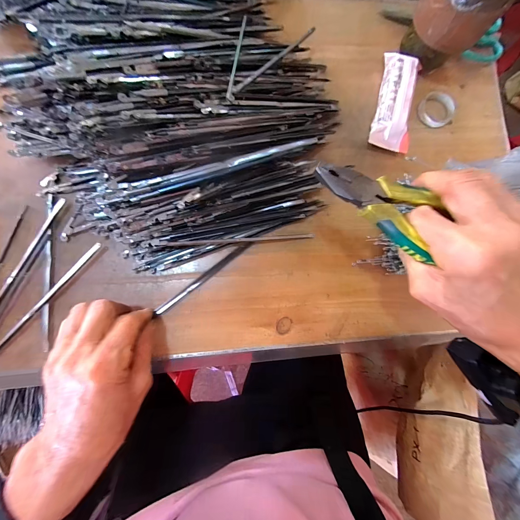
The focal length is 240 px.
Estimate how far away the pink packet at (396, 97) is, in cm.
30.4
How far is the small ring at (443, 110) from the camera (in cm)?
32.2
